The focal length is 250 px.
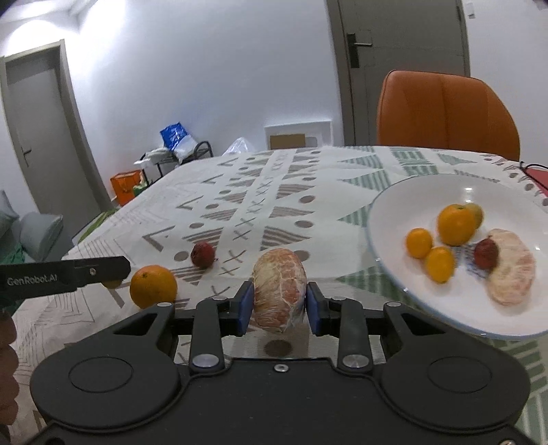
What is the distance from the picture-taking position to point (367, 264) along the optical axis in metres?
0.20

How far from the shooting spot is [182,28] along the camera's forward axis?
133.4 cm

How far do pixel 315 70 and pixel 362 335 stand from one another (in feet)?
5.47

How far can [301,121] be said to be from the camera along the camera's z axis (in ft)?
5.25

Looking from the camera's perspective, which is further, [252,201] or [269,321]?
[252,201]

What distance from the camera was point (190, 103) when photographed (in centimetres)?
169.4

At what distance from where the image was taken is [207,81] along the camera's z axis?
1566mm

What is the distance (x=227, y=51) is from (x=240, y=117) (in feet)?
1.65

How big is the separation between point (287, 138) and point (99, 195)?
2.06 meters

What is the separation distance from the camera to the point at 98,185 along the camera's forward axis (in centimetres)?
212.9

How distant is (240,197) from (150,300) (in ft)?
0.64

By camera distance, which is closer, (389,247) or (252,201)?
(389,247)

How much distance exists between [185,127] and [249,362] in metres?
2.09

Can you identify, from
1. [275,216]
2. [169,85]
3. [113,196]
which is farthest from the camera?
[113,196]

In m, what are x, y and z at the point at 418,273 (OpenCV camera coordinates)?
(0.108, 0.038, 0.180)

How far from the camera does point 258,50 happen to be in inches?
54.21

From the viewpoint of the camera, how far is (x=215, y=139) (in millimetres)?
1826

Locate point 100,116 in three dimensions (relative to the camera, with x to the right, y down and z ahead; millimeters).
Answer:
(-1812, -1096, 1902)

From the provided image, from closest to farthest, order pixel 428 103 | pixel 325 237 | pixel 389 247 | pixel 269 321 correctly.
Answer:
pixel 269 321
pixel 389 247
pixel 325 237
pixel 428 103

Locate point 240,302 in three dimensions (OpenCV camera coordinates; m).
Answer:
(-0.017, 0.032, 0.102)

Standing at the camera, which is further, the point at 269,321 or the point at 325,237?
the point at 325,237

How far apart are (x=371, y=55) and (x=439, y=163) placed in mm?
1319

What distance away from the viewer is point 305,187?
12.71 inches
